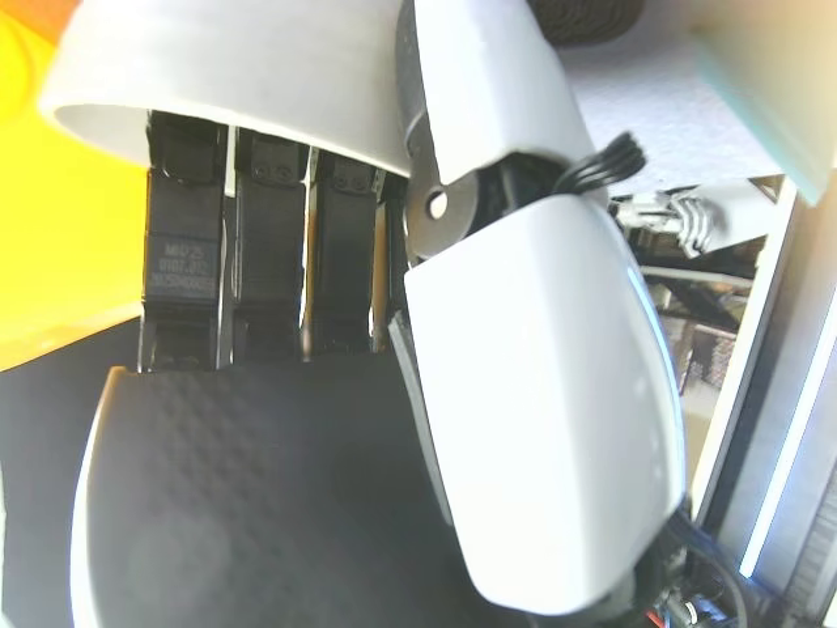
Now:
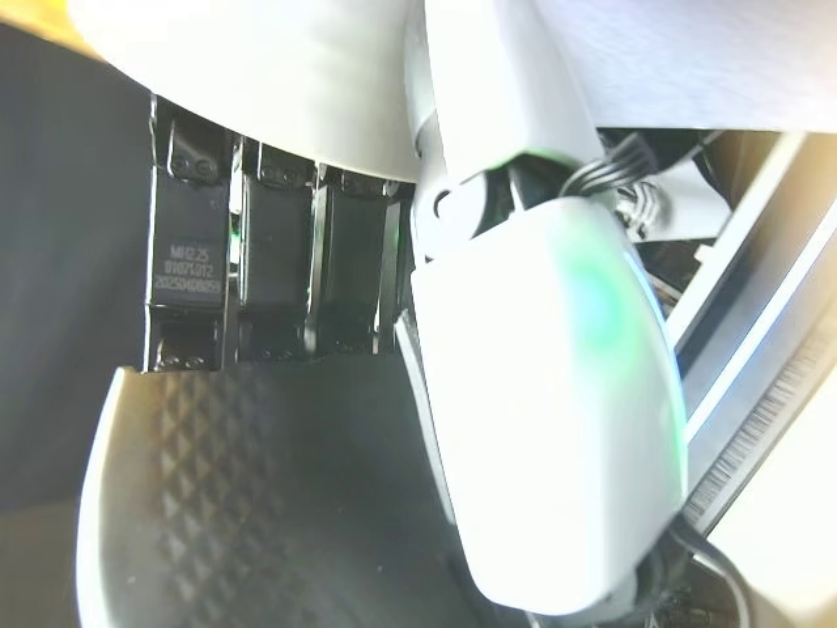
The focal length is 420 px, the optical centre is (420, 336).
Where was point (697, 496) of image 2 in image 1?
[812, 552]
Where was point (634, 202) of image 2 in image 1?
[679, 219]
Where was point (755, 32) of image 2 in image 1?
[638, 131]
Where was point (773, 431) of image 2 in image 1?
out of view
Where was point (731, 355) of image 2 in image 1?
[801, 382]
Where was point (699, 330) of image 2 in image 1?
[759, 361]
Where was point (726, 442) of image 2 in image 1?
[826, 483]
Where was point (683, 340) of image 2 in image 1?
[746, 375]
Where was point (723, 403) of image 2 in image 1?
[809, 438]
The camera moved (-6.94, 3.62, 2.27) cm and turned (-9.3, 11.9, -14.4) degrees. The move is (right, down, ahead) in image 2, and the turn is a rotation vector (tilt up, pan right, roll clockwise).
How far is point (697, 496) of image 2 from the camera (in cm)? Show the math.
Match in image 1: (812, 552)
Lens distortion: too large to triangulate
Depth ≈ 42.3 cm
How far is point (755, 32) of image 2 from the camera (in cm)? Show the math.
Match in image 1: (638, 131)
Lens distortion: too large to triangulate
Depth ≈ 19.2 cm
